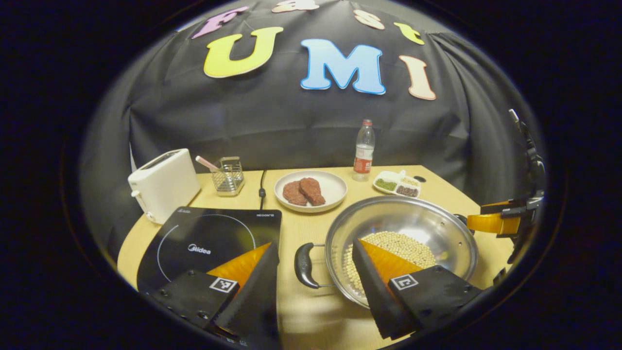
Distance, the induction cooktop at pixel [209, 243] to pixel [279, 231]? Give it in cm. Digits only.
13.4

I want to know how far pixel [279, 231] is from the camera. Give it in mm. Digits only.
258

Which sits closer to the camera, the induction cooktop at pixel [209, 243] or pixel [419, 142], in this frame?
induction cooktop at pixel [209, 243]

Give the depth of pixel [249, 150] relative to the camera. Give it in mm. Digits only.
577

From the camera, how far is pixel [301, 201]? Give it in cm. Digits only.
40.3

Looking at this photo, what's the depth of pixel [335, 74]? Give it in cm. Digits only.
48.2

